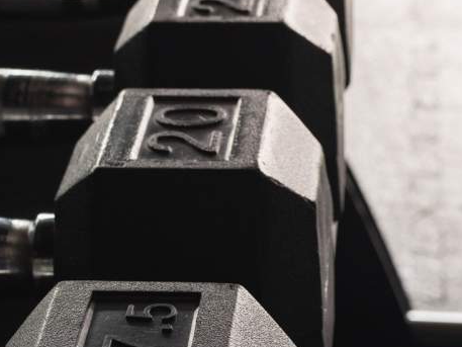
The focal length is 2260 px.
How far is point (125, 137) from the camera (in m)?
1.359
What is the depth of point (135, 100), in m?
1.397
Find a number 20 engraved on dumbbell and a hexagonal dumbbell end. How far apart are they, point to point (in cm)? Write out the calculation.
Number 20 engraved on dumbbell: pixel (189, 129), depth ≈ 135.8 cm
Hexagonal dumbbell end: pixel (207, 204), depth ≈ 131.9 cm
Difference in the image plane ≈ 4.7 cm
Depth difference = 135.8 - 131.9 = 3.9 cm
Distance = sqrt(difference in the image plane^2 + depth difference^2) = sqrt(4.7^2 + 3.9^2) = 6.1 cm
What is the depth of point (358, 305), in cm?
214.6
